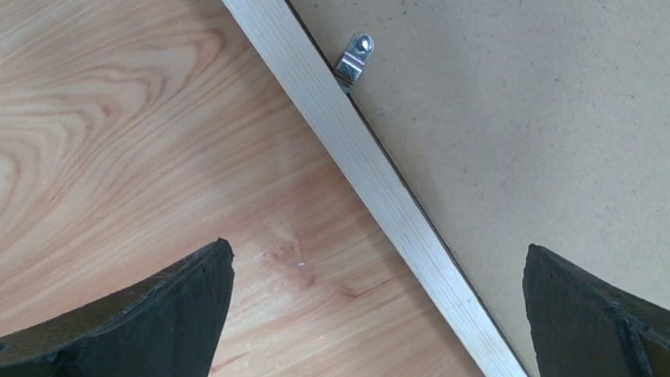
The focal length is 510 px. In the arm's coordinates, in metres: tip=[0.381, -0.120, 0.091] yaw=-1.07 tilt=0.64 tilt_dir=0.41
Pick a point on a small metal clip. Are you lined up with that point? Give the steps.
Small metal clip: at (351, 63)
Going straight down, the gripper lands at: (362, 188)
Error right in the picture: about -0.005 m
Error up in the picture: about 0.054 m
Picture right, in the arm's axes = (cos(yaw), sin(yaw)) = (cos(-1.07), sin(-1.07)) = (0.480, -0.877)
Picture up, in the arm's axes = (-sin(yaw), cos(yaw)) = (0.877, 0.480)
Move = error right * picture right + error up * picture up = -0.005 * (0.480, -0.877) + 0.054 * (0.877, 0.480) = (0.045, 0.030) m
Target = tip + move = (0.381, -0.120) + (0.045, 0.030) = (0.426, -0.090) m
Length of the move = sqrt(0.045^2 + 0.030^2) = 0.054 m
Lined up (within 0.02 m)? 0.054 >= 0.02, so no
